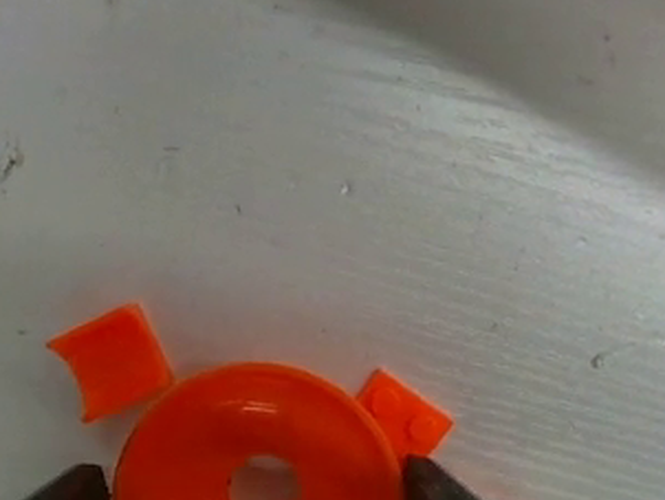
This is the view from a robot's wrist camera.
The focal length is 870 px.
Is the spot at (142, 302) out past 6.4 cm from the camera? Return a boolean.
true

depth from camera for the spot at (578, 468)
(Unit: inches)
~5.9 in

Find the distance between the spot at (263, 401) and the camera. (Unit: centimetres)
~13.8 cm

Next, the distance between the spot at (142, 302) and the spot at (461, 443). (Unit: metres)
~0.062 m

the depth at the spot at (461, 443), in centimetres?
~15.1 cm

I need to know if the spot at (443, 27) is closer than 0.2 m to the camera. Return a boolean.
true

